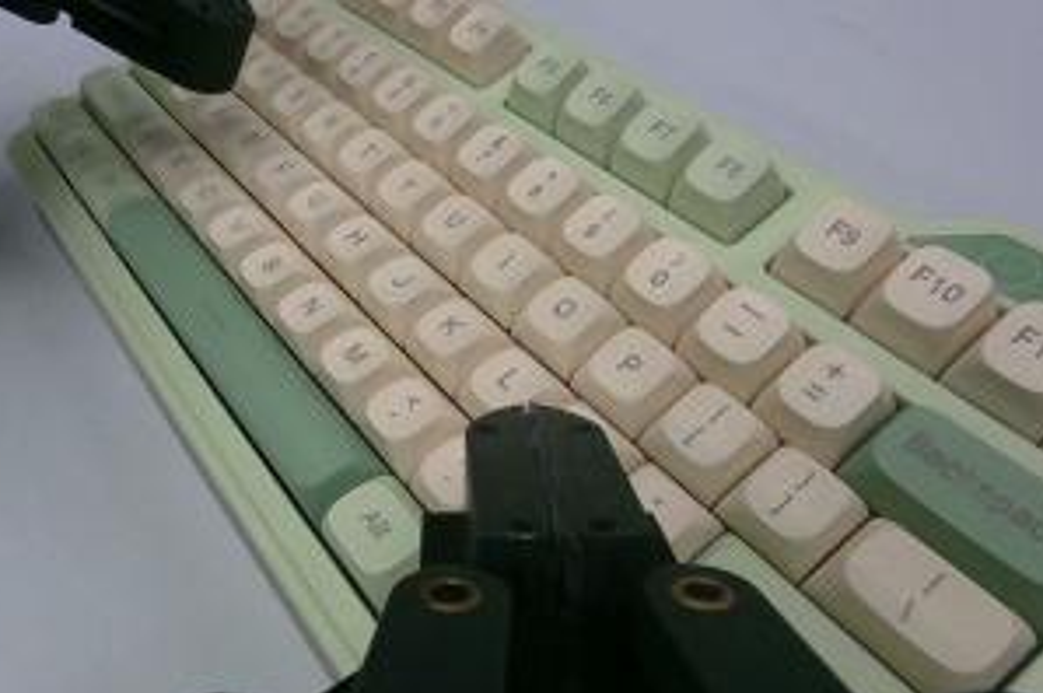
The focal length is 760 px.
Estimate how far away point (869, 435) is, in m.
0.129
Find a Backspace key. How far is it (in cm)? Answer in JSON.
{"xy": [985, 491], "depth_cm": 11.6}
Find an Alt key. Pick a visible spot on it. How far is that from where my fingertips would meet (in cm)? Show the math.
Where the fingertips would meet: at (520, 463), depth ≈ 11.2 cm
Alt key: at (379, 526), depth ≈ 13.9 cm
Forward = object depth - fingertip depth = 13.9 - 11.2 = 2.7 cm
Right of the fingertips ≈ -2.4 cm
Down from the fingertips ≈ 1.3 cm
Distance = sqrt(forward^2 + right^2 + down^2) = sqrt(2.7^2 + (-2.4)^2 + 1.3^2) = 3.8 cm
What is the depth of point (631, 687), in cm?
7.2
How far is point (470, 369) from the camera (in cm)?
15.4
